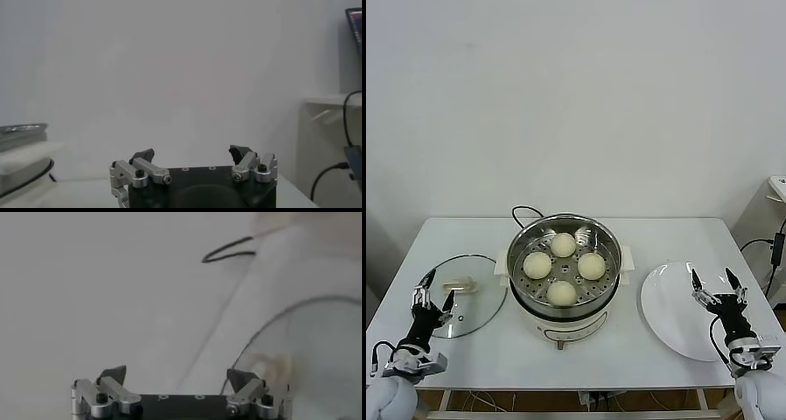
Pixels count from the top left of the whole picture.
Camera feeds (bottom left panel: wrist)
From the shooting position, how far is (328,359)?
0.268 m

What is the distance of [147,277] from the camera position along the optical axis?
1.847ft

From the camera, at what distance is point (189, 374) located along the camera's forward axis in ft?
1.981

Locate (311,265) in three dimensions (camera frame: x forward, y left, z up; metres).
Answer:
(0.373, -0.187, 0.072)

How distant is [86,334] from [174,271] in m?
0.246

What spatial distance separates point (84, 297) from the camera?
21.55 inches

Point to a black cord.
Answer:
(228, 247)

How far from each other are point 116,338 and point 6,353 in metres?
0.249

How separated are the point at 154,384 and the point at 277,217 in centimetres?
47.6

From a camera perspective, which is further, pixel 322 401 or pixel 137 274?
pixel 137 274

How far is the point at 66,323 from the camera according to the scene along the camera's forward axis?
55.0cm

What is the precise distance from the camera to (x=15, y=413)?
562 mm

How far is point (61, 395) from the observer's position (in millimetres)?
573

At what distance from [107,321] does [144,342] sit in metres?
0.099

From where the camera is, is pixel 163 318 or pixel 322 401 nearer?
pixel 322 401

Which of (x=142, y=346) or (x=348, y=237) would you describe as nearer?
(x=348, y=237)

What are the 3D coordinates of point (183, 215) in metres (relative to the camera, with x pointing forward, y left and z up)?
(0.555, -0.005, 0.223)

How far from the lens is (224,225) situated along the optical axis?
0.573 metres
